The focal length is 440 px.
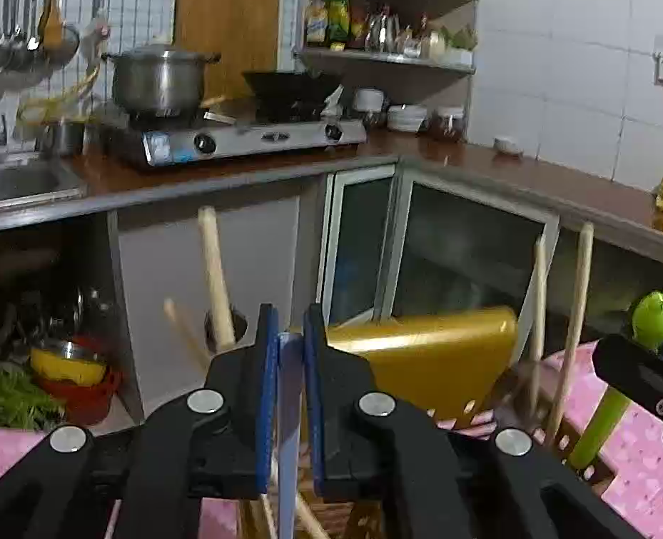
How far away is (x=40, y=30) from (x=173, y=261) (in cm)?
74.9

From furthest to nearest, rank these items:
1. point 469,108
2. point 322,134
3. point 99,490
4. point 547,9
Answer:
point 469,108, point 547,9, point 322,134, point 99,490

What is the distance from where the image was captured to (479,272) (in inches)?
50.92

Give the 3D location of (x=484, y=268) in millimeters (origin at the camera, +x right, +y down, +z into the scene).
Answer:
(462, 7, 1277)

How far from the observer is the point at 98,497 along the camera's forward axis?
6.5 centimetres

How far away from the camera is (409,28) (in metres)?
1.578

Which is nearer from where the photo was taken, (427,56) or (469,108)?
(427,56)

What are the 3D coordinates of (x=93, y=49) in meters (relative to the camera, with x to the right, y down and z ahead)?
(-0.682, -0.621, 1.021)

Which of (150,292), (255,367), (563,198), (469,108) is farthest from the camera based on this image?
(469,108)

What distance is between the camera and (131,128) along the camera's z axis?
3.020 feet

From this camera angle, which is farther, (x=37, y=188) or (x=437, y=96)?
(x=437, y=96)

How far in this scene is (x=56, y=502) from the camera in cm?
5.4

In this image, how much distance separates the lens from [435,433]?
77 mm

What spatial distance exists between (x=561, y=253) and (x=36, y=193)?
1.268 m

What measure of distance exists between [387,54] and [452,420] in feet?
5.070

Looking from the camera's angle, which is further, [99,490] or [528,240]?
[528,240]

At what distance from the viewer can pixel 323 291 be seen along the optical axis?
132.1cm

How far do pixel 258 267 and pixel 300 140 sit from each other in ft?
1.178

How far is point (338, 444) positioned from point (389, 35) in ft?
5.487

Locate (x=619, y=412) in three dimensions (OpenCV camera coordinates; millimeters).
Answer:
(112, 59, 139)

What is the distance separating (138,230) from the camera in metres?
0.856

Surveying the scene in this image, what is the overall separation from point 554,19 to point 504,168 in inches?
26.81

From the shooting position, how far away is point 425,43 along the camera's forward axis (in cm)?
153.1
